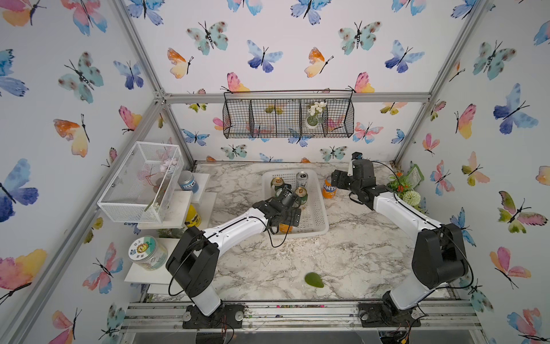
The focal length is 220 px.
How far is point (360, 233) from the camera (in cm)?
95.9
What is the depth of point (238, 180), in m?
1.153
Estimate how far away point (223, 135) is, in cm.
92.1
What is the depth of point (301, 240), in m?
0.937
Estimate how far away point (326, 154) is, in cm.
121.2
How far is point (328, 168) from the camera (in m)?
1.213
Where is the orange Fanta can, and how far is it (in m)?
(329, 191), 1.023 m
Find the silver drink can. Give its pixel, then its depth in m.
(302, 177), 0.975 m
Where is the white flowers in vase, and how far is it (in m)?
(316, 110), 0.905 m
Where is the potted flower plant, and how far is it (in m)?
(398, 184), 0.920 m
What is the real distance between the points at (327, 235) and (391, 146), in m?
0.621
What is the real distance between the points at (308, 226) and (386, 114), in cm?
65.5
